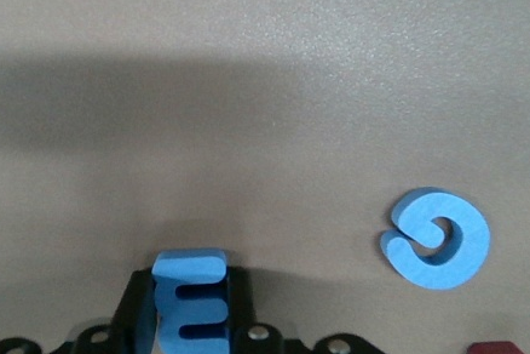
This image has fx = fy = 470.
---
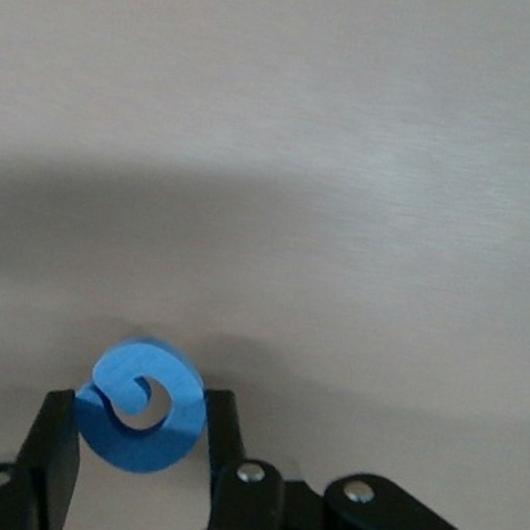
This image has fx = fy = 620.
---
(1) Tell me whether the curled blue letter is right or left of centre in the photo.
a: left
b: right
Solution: a: left
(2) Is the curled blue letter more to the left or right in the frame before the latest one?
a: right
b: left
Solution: a: right
